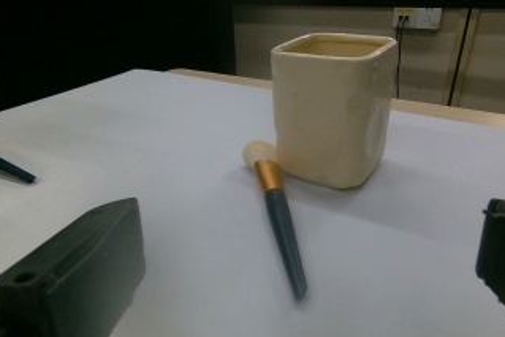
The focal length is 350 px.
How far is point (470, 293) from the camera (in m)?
0.195
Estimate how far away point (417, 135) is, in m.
0.371
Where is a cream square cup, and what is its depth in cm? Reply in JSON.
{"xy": [334, 108], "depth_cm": 24.6}
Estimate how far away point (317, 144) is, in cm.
26.9
